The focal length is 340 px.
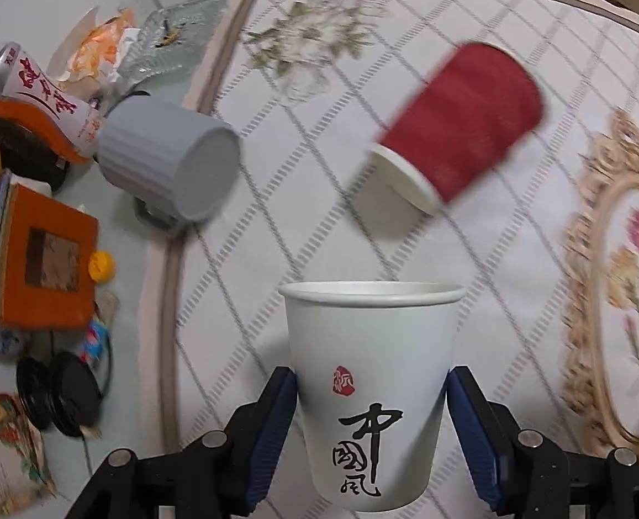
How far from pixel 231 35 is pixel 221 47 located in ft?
0.07

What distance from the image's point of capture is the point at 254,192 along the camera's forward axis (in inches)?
10.76

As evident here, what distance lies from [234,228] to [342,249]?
9.1 cm

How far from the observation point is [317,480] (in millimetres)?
115

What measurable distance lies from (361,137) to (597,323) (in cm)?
24.5

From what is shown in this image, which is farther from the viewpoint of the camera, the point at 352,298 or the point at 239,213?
the point at 239,213

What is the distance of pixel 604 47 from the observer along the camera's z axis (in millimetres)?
239

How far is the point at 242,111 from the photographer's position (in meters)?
0.30

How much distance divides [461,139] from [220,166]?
0.566 feet

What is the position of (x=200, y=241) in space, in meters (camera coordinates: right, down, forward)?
(-0.101, -0.016, 0.275)

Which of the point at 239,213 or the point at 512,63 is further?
the point at 239,213

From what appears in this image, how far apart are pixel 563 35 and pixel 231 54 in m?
0.38

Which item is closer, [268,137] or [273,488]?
[273,488]

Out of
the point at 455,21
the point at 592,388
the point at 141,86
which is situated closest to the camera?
the point at 592,388

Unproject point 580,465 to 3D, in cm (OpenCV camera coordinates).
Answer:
(6.2, 5.0, 5.3)

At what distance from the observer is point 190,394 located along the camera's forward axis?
24.9 cm

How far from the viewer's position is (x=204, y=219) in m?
0.28

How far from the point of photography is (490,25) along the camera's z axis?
0.885 ft

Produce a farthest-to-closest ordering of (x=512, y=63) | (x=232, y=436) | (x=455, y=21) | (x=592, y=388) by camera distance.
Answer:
(x=455, y=21) > (x=592, y=388) > (x=512, y=63) > (x=232, y=436)

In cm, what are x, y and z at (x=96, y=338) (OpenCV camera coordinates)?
(-22.3, 7.1, 27.4)

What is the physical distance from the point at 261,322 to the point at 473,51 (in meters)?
0.24

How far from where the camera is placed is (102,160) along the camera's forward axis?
23.1cm

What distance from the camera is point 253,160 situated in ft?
0.92
